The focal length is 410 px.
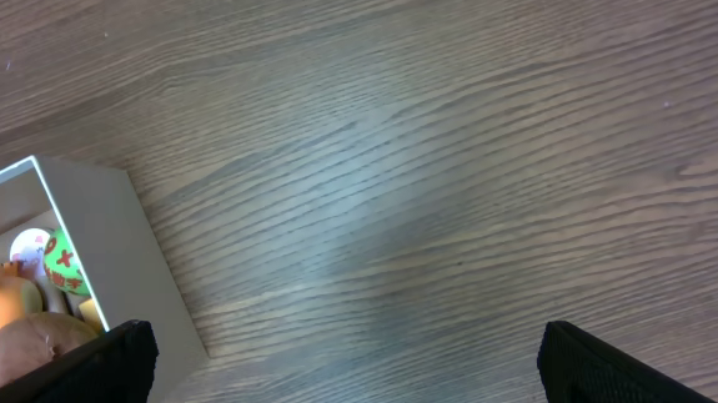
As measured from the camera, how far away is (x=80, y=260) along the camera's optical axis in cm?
25.2

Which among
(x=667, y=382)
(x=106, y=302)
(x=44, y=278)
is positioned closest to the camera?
(x=667, y=382)

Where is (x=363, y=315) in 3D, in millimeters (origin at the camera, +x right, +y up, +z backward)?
(4, -97, -348)

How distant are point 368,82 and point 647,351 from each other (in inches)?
12.66

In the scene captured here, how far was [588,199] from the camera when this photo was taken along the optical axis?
34.6 centimetres

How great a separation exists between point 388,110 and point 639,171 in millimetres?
215

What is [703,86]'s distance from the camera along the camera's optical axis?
1.131 ft

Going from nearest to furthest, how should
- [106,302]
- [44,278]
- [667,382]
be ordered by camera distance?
1. [667,382]
2. [106,302]
3. [44,278]

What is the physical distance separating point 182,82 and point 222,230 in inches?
5.44

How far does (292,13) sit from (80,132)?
22.4cm

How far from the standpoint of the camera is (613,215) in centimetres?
34.5

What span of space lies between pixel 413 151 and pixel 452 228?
74 mm

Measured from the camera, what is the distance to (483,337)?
0.345m

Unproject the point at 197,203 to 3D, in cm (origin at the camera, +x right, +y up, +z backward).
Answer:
(-14.3, -0.2, -35.4)

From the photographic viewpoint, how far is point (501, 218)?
0.347m

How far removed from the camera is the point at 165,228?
355mm

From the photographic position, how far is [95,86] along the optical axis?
1.178ft

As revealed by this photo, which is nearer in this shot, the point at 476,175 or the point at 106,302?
the point at 106,302

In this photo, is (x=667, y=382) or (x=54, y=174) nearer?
(x=667, y=382)

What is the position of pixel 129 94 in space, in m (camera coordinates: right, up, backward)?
(-0.210, 0.098, -0.358)

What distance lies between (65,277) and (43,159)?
9.0 centimetres

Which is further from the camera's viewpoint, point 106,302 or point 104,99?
point 104,99

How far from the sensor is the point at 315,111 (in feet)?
1.158
